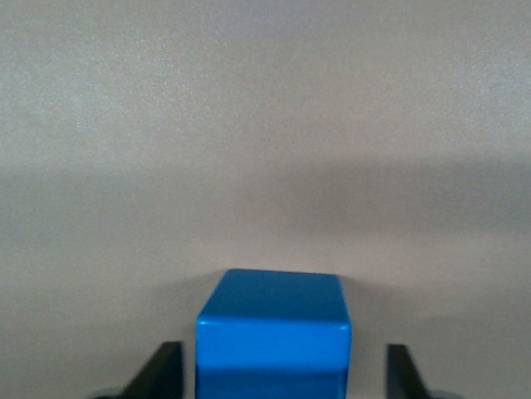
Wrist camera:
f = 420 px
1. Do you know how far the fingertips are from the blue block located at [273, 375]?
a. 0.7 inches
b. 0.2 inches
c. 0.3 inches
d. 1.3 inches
d
